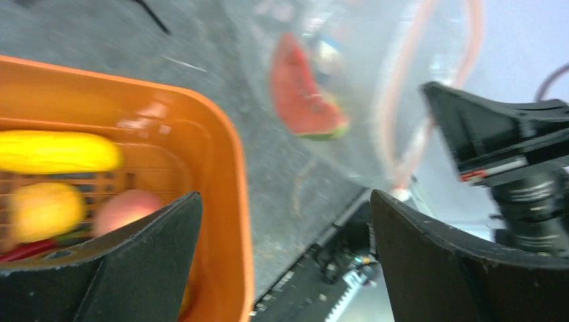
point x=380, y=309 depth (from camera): 60 centimeters
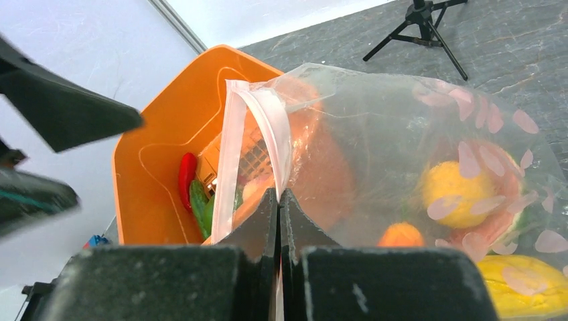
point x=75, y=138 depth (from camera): 21 centimeters
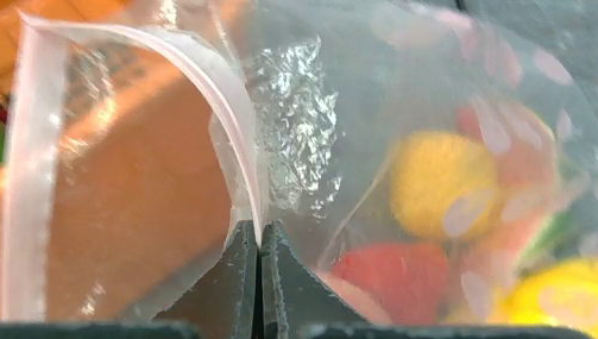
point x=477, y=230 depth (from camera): 28 centimeters
